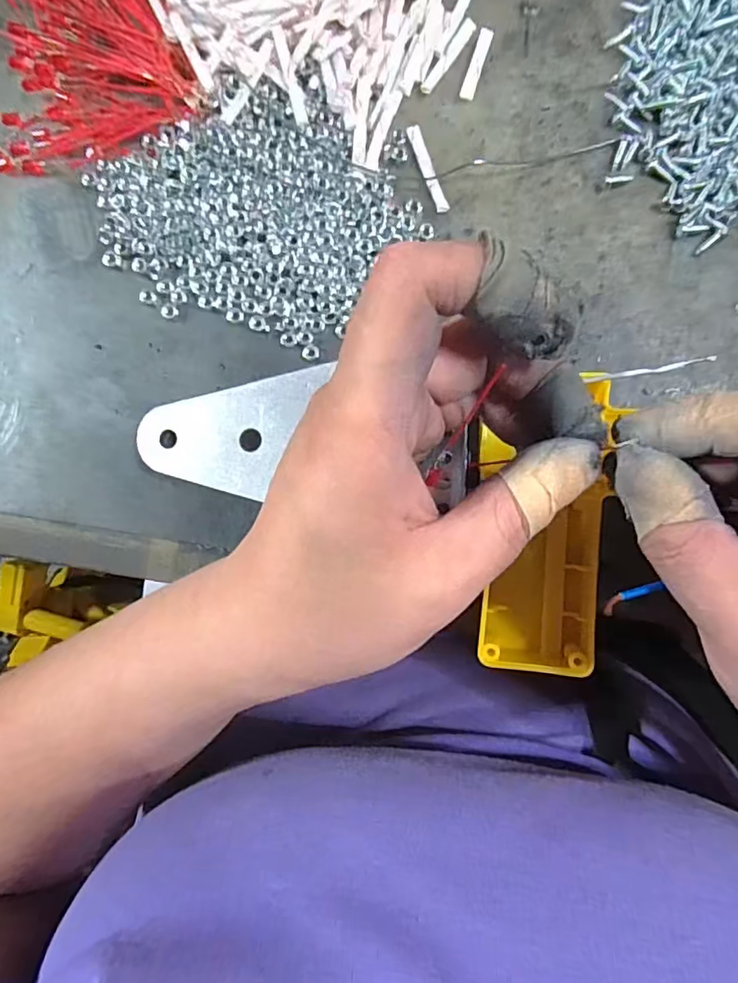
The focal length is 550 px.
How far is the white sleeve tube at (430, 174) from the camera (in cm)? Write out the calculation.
Edge pixels: (410, 126), (444, 213)
Actual size ≈ 4.0 cm
Size in the image = √((444 - 410)² + (213 - 126)²) = 93 px
Distance = focal length × actual size / size in the image = 550 × 4.0 / 93 = 23.7 cm
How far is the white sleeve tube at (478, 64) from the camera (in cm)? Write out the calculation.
Edge pixels: (488, 28), (464, 101)
Actual size ≈ 3.3 cm
Size in the image = √((488 - 464)² + (101 - 28)²) = 77 px
Distance = focal length × actual size / size in the image = 550 × 3.3 / 77 = 23.6 cm
